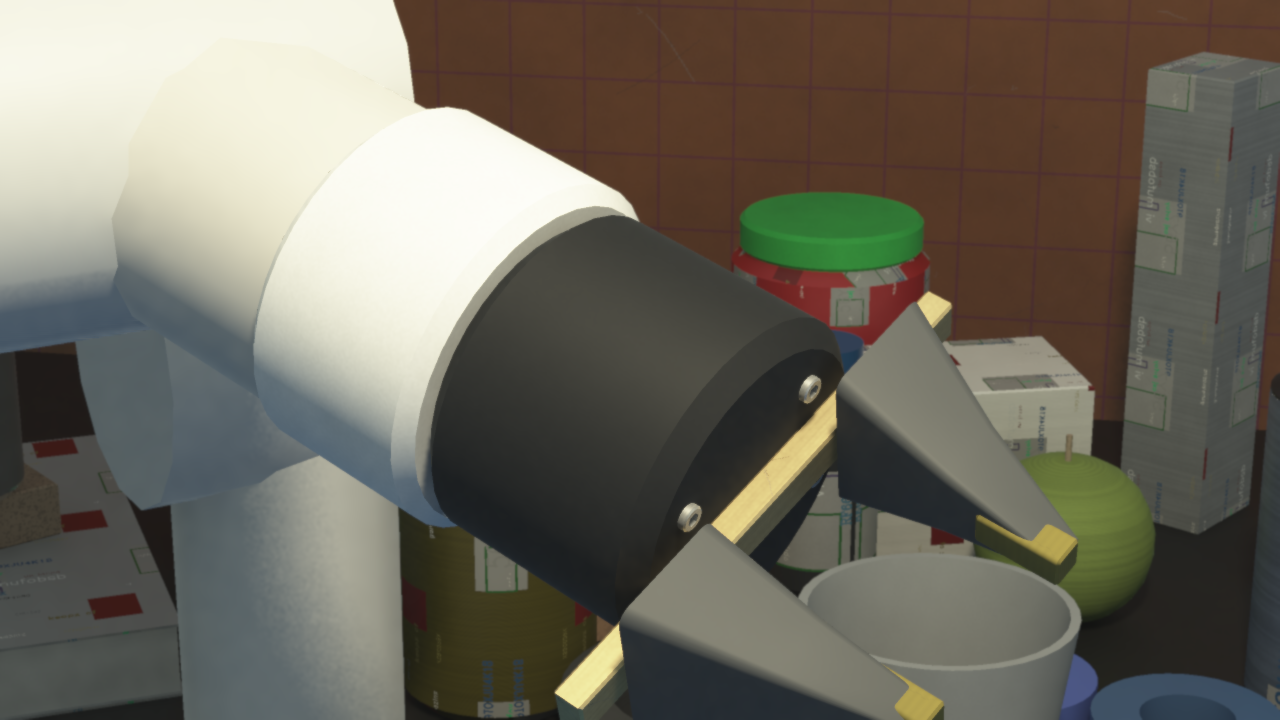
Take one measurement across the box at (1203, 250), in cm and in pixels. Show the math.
True size ≈ 19.7 cm
Edges: (1184, 531), (1217, 54)
Apparent size = √((1217 − 1184)² + (531 − 54)²) = 478 px
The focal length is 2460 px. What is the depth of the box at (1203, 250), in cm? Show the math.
Distance = focal length × true size ÷ apparent size = 2460 × 19.7 ÷ 478 = 101.4 cm
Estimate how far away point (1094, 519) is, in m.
0.908
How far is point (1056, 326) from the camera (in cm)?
125.4
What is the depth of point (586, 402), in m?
0.413
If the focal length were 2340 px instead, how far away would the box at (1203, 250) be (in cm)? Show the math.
Distance = focal length × true size ÷ apparent size = 2340 × 19.7 ÷ 478 = 96.4 cm
